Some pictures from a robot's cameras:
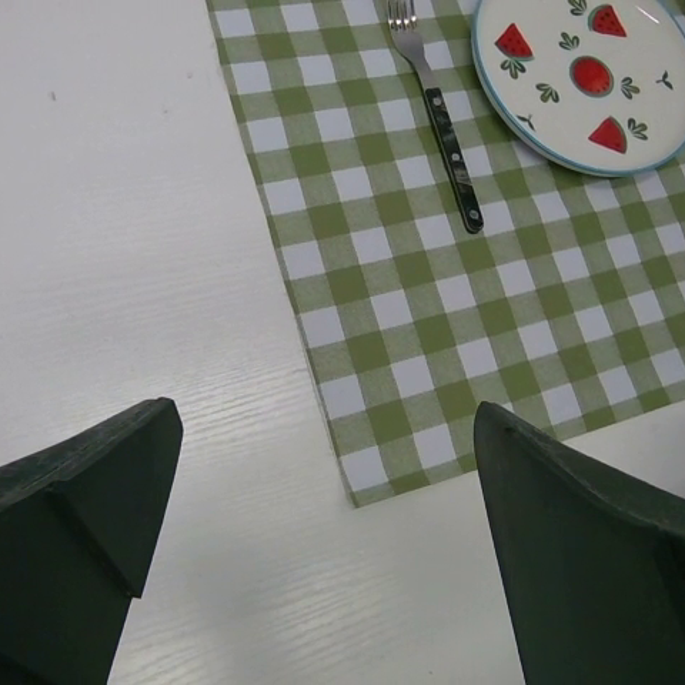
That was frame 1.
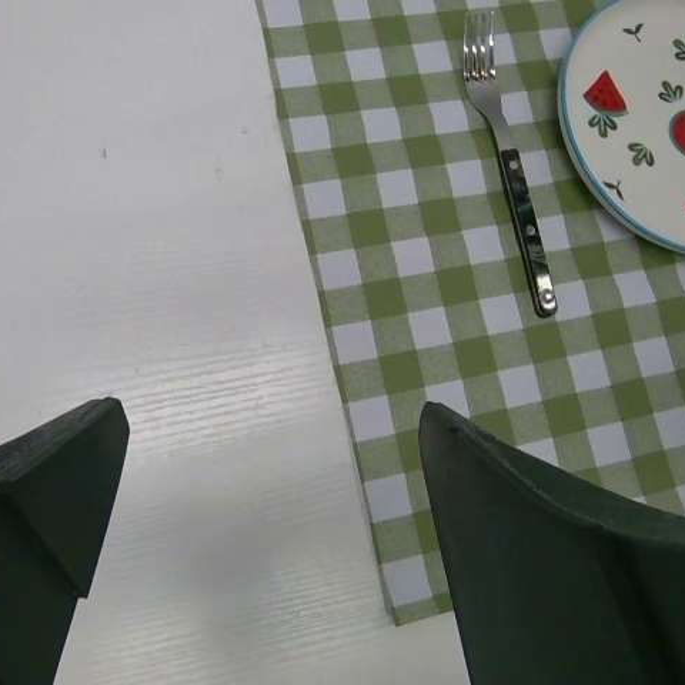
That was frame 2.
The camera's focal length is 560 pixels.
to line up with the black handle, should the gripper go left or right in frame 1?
Right
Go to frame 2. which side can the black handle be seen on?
Right
